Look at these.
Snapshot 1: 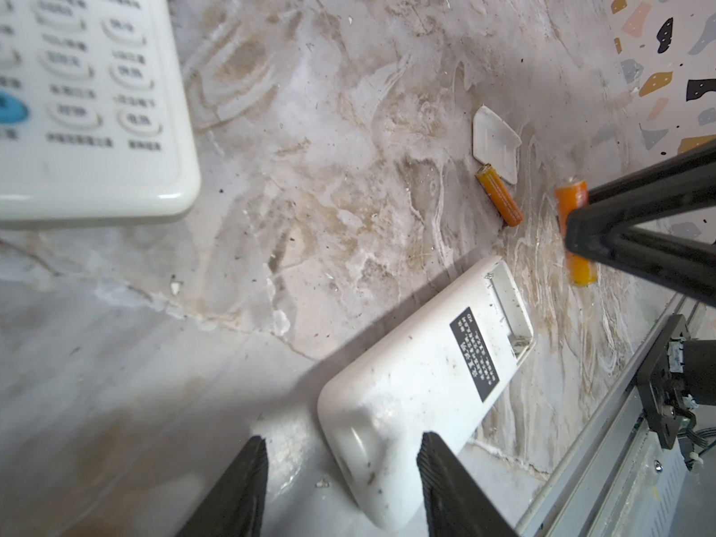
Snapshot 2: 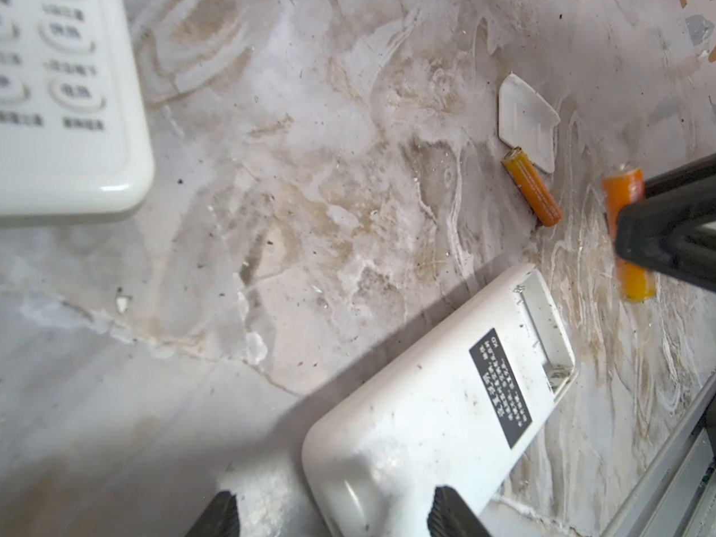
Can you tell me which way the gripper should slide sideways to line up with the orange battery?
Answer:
Right
